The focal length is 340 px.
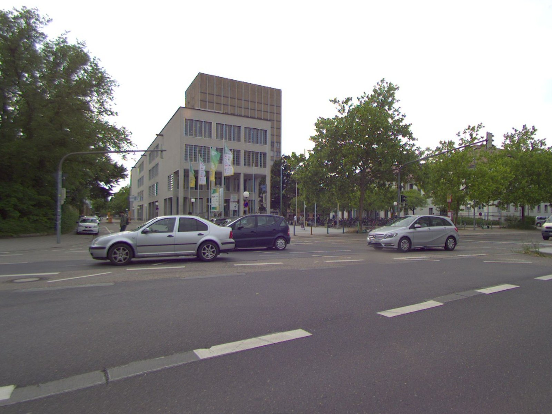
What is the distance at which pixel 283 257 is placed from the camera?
11.1 meters

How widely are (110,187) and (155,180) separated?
11387 mm

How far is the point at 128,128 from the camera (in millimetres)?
32277

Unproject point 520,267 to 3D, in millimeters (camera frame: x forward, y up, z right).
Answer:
(9380, -1638, 6869)

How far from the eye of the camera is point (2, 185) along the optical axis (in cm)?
2450

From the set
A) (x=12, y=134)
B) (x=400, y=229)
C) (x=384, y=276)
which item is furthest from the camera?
(x=12, y=134)

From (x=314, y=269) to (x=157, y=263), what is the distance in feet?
14.6

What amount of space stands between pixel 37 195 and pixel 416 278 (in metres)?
28.1

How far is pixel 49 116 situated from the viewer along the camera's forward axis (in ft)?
90.3

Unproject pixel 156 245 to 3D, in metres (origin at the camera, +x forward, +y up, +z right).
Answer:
(10.22, -1.10, -3.56)

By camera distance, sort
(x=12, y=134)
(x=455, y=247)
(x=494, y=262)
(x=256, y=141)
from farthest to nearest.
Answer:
(x=256, y=141) > (x=12, y=134) > (x=455, y=247) > (x=494, y=262)

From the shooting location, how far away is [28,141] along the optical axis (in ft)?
76.5

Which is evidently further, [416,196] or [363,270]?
[416,196]

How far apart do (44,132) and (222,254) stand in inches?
749

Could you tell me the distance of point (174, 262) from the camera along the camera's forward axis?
1005 cm

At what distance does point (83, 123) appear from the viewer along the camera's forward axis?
81.4 ft

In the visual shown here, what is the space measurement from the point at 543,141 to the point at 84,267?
4997 cm

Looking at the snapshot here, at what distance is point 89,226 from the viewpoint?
97.5 ft

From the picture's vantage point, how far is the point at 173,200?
6211cm

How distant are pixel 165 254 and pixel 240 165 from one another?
53.0 meters

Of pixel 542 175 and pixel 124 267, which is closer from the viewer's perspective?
pixel 124 267

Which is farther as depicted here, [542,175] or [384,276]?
[542,175]

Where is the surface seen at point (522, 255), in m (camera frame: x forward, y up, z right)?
(11.89, -1.68, 8.79)
